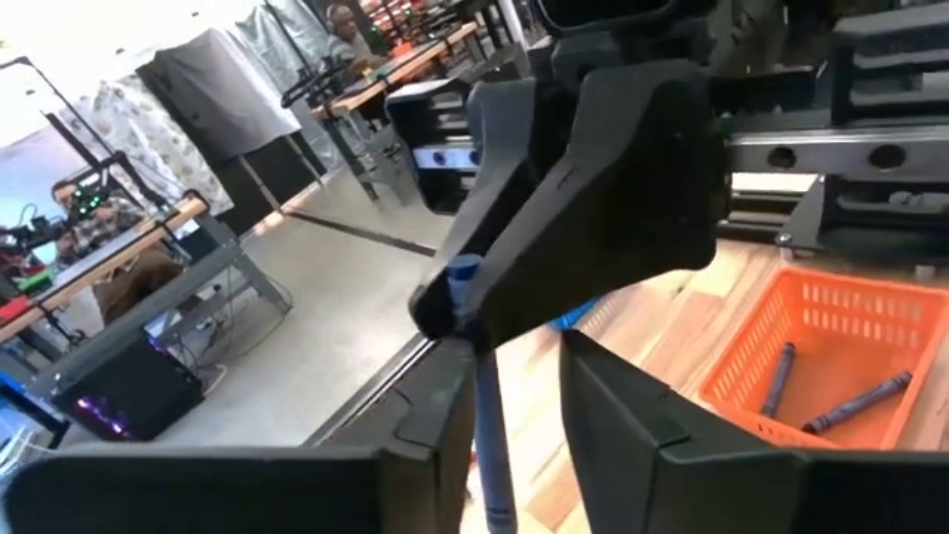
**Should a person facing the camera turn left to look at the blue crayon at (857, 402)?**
Yes

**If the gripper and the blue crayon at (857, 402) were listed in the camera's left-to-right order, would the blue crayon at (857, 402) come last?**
Yes

